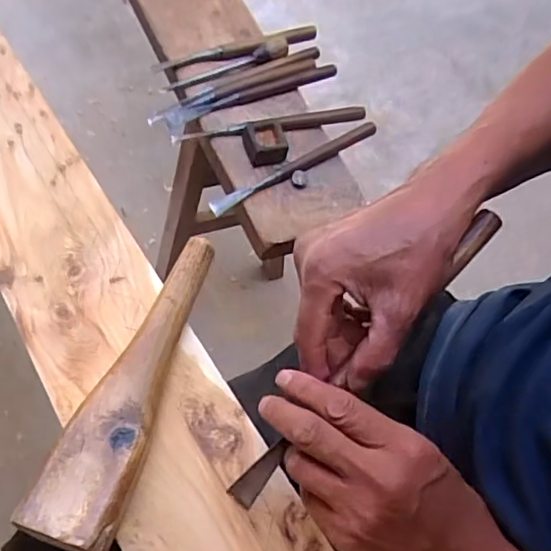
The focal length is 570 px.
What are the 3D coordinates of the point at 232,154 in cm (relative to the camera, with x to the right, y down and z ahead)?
(-5.7, -15.3, 76.3)

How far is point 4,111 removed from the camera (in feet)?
1.927

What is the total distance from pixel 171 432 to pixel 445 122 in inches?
58.31

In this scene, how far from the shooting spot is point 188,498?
0.403 meters

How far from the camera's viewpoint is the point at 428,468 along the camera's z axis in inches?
12.48

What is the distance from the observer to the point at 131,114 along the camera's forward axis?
1.412 metres

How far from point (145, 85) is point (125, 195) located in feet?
1.014

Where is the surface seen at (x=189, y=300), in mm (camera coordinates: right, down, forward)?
(-72, 21, 473)

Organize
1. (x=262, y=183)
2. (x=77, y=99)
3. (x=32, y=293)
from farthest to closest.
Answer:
(x=77, y=99), (x=262, y=183), (x=32, y=293)

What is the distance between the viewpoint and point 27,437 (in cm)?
95.7

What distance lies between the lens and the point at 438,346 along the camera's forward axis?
519mm

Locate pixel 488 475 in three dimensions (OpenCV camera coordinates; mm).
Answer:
(131, 124, 356)

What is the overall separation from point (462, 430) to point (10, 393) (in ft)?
2.909

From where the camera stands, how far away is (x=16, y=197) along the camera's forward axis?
0.535 metres

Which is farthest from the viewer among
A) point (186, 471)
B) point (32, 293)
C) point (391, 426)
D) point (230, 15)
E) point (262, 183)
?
point (230, 15)

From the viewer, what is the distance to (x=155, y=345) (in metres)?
0.432

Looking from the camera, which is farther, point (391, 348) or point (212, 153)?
point (212, 153)

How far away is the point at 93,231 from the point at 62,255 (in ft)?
0.123

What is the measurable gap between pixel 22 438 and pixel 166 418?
25.61 inches

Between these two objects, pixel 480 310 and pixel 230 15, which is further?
pixel 230 15

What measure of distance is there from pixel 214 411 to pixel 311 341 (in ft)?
0.419

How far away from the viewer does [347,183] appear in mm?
768

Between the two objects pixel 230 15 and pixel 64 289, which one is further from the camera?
pixel 230 15
